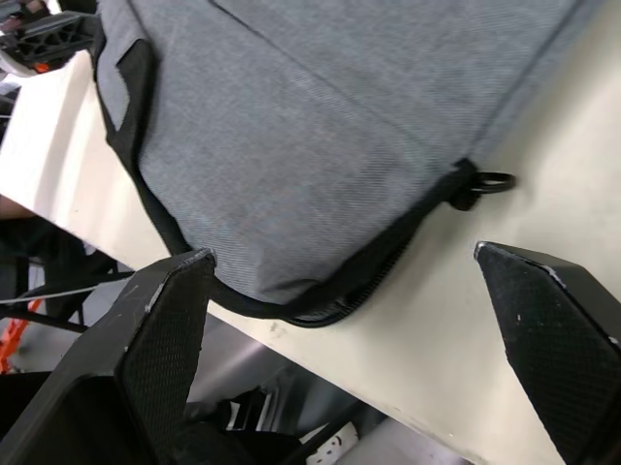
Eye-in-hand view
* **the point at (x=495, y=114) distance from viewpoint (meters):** 0.103
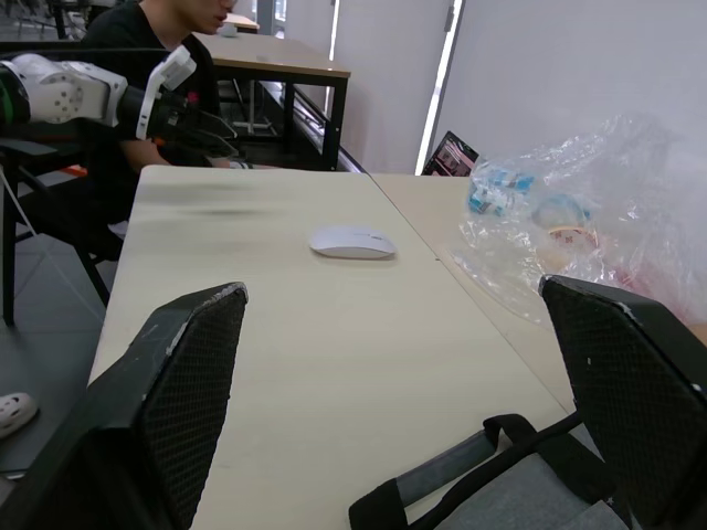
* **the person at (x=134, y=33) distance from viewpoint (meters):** 0.890
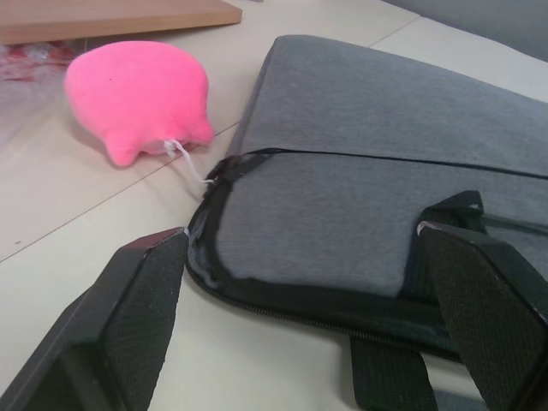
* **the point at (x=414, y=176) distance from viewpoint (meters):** 0.189
